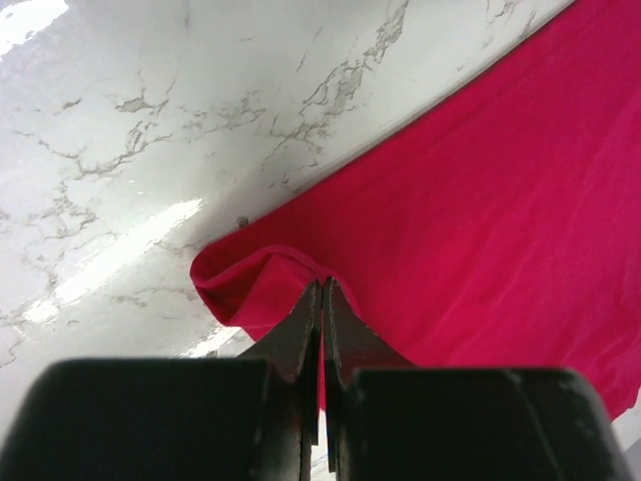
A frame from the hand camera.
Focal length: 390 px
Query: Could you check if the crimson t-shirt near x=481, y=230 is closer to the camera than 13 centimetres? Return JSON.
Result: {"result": false}
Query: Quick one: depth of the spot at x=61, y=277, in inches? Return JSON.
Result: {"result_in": 6.9}
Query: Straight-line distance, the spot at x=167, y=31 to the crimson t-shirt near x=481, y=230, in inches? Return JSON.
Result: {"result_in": 8.7}
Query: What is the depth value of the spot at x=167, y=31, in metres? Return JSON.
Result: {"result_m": 0.150}
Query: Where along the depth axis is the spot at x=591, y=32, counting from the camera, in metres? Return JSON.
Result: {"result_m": 0.233}
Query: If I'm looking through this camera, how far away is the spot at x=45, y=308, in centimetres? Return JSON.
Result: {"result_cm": 17.7}
